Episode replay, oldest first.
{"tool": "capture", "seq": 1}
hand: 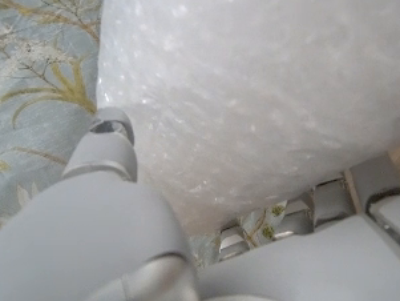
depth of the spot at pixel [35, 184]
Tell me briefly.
That's 0.403 meters.
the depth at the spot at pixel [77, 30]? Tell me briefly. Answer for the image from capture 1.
It's 0.532 meters away.
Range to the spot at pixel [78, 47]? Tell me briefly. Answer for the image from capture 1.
Close to 0.518 meters.
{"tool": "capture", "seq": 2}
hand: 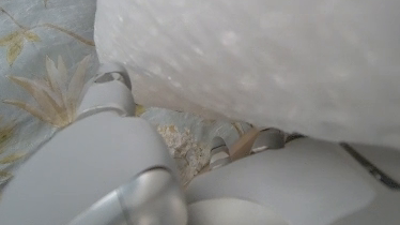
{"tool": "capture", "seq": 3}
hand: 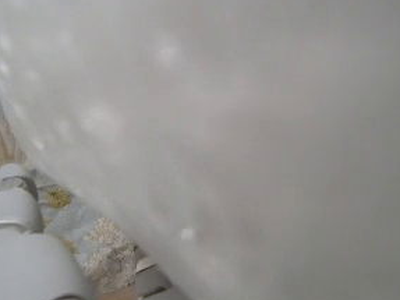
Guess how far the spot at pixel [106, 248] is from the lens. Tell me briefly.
Roughly 0.441 meters from the viewpoint.
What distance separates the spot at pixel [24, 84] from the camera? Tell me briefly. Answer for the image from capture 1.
Close to 0.461 meters.
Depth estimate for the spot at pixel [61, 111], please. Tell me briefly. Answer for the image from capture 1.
The camera is 0.460 meters from the spot at pixel [61, 111].
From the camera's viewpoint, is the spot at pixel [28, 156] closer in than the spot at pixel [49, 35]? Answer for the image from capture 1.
yep
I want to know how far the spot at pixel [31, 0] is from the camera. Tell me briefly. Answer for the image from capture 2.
Depth: 0.387 meters.
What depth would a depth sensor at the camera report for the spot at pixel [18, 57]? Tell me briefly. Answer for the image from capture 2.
Close to 0.362 meters.
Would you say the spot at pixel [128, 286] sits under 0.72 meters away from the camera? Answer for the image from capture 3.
yep
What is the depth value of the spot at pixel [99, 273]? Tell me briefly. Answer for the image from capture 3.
I'd estimate 0.431 meters.
